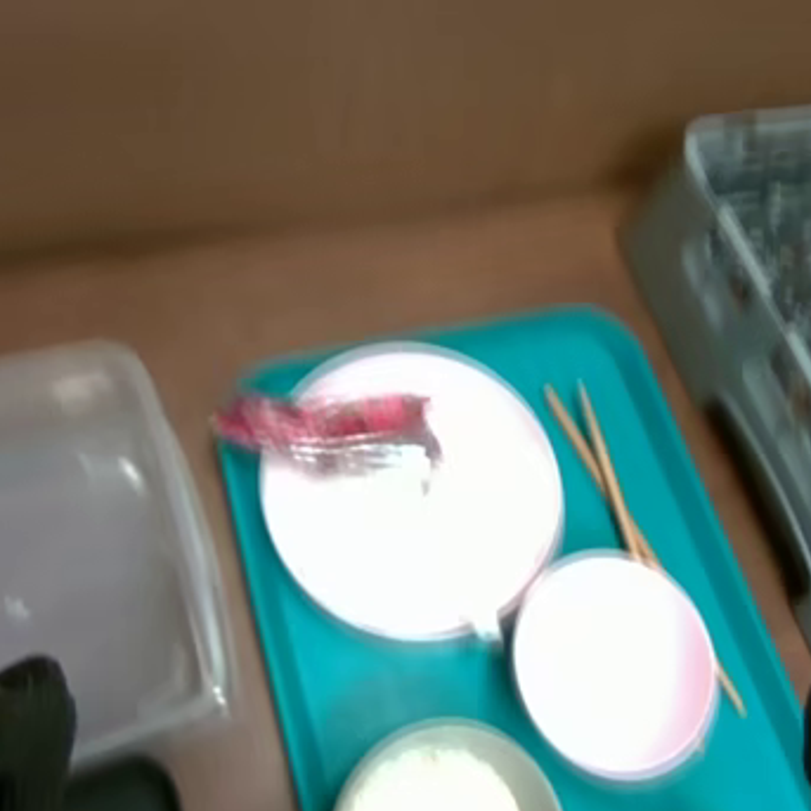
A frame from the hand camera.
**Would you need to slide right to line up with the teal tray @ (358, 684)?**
No

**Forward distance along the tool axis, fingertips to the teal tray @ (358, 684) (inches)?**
10.3

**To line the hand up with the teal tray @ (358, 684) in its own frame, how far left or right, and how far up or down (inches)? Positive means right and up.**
[-1.9, -10.0]

